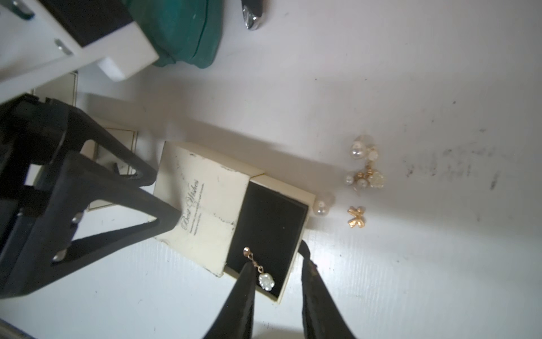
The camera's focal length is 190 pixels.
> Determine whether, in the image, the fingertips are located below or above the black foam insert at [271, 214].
below
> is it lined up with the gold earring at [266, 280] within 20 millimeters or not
no
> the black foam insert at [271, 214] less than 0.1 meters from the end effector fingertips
yes
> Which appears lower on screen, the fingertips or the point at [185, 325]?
the point at [185, 325]
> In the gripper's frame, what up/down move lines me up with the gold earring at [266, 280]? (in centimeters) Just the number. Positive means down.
3.9
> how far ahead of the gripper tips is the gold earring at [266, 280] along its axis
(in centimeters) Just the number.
2.4
